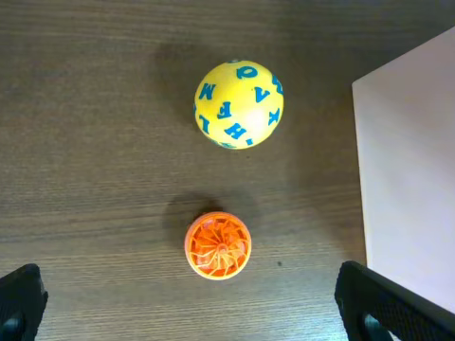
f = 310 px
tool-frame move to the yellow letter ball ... right 3 cm, up 2 cm, forward 13 cm
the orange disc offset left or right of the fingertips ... right 2 cm
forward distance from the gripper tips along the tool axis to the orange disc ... 11 cm
